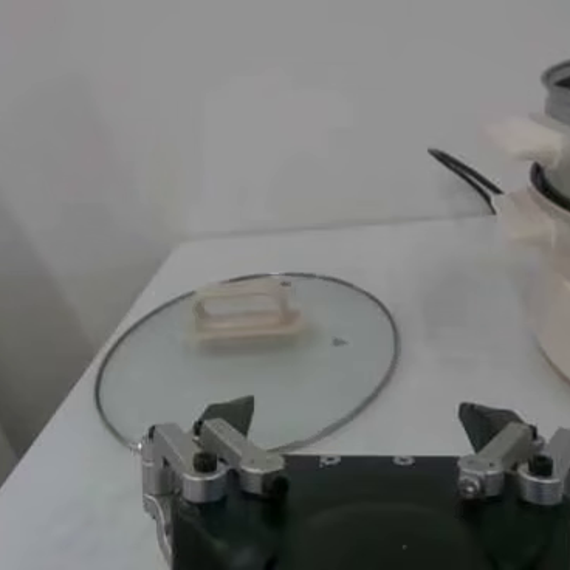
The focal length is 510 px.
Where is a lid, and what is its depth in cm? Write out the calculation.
Position in the image: (299, 350)
Edge pixels: (103, 361), (395, 361)
Span in pixels = 395 − 103 = 292 px
Physical span ≈ 28.2 cm
Distance from the camera = focal length × physical span ÷ span in pixels = 510 × 28.2 ÷ 292 = 49.3 cm
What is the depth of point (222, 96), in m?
0.631
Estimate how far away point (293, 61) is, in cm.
60.7
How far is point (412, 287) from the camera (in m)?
0.552
